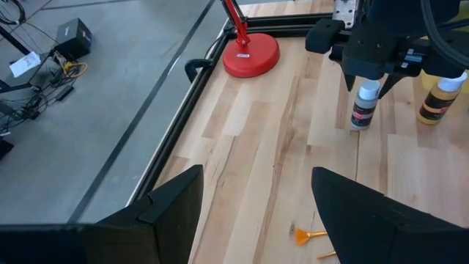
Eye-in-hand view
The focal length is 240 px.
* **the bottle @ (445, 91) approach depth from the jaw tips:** 251 millimeters
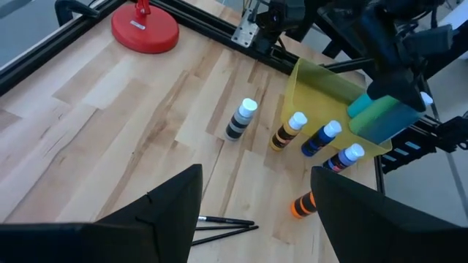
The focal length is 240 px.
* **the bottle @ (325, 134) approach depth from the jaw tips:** 335 millimeters
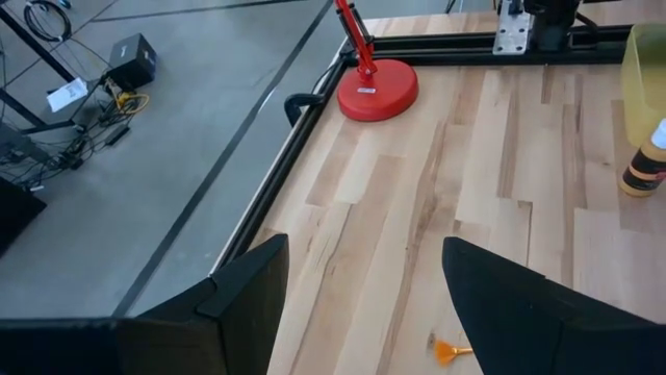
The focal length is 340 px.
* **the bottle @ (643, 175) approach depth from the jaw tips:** 254 millimeters
